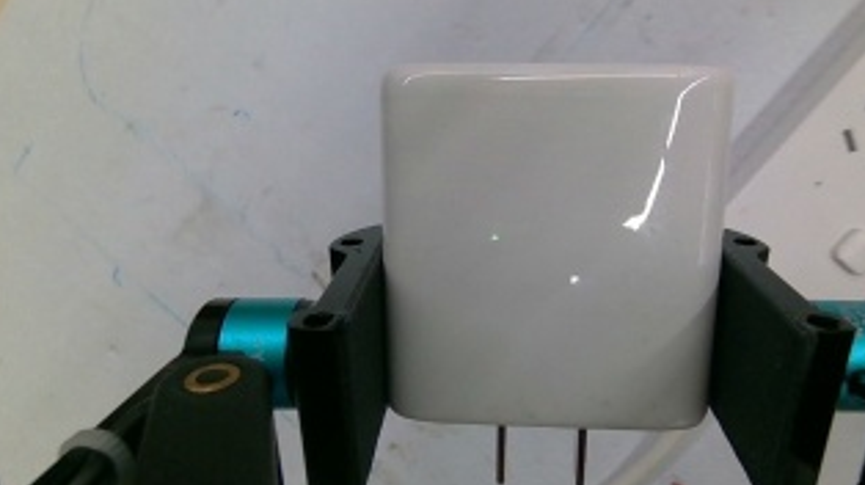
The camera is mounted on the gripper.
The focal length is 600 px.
the white USB charger block breadth (centimeters) = 5
the white USB charger block camera distance (centimeters) = 9
